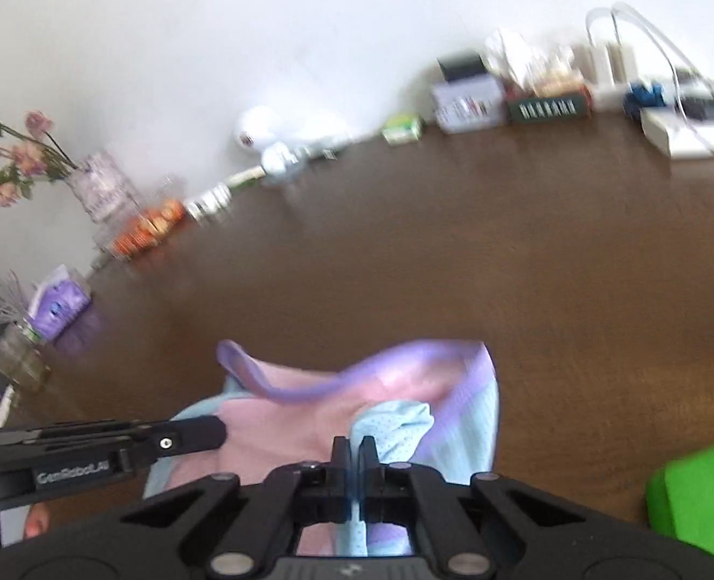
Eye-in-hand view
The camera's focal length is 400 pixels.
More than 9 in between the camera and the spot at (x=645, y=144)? Yes.
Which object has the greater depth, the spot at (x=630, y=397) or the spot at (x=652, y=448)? spot at (x=630, y=397)
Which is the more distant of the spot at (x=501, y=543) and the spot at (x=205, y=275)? spot at (x=205, y=275)
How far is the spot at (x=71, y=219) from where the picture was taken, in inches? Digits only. 44.3
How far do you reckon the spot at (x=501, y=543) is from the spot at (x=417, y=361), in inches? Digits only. 6.3
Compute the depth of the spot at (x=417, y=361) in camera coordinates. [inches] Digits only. 8.7
